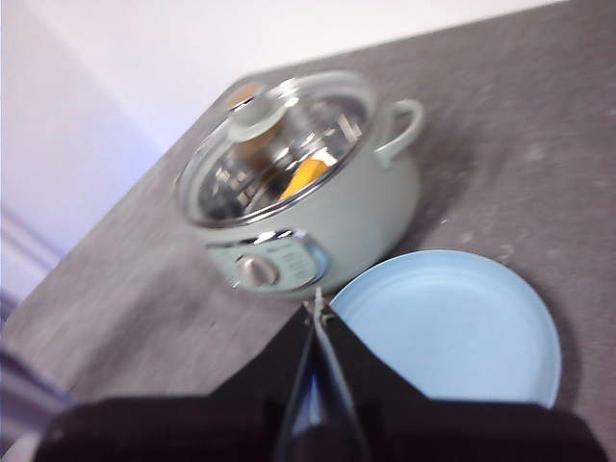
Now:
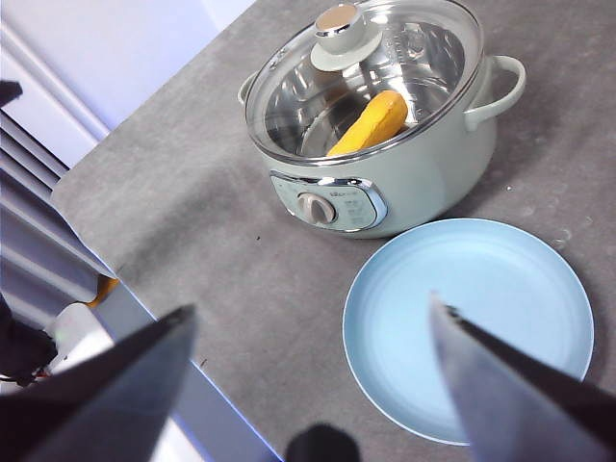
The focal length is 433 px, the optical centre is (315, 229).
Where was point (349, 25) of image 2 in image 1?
[254, 97]
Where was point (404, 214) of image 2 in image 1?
[347, 259]
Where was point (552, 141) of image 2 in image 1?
[474, 173]
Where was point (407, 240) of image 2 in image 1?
[357, 287]
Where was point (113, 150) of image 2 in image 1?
[63, 275]
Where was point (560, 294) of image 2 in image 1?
[514, 303]
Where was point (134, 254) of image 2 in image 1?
[84, 373]
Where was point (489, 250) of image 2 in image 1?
[438, 280]
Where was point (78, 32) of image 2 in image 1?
[31, 179]
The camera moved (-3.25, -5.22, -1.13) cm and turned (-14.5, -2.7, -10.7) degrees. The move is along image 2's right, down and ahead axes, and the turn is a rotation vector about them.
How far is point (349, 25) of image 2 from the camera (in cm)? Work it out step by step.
Match in image 1: (254, 97)
Lens distortion: small
Corrected for the turn = (254, 97) rotated by (14.5, 2.7, 10.7) degrees = (308, -43)
Disparity in y = -43 - 25 = -68 px
Pixels from centre = -43 - 229 = -272 px
Depth = (focal length * move down - pixels from centre * move ahead) / disparity = (433 * (-5.22) - (-272) * (-1.13)) / (-68) = (-2260.26 - 307.36) / (-68) = -2567.62 / (-68) = 37.8 cm
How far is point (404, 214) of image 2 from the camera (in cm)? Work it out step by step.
Match in image 1: (347, 259)
Lens distortion: small
Corrected for the turn = (347, 259) rotated by (14.5, 2.7, 10.7) degrees = (372, 157)
Disparity in y = 157 - 214 = -57 px
Pixels from centre = 157 - 229 = -72 px
Depth = (focal length * move down - pixels from centre * move ahead) / disparity = (433 * (-5.22) - (-72) * (-1.13)) / (-57) = (-2260.26 - 81.36) / (-57) = -2341.62 / (-57) = 41.1 cm
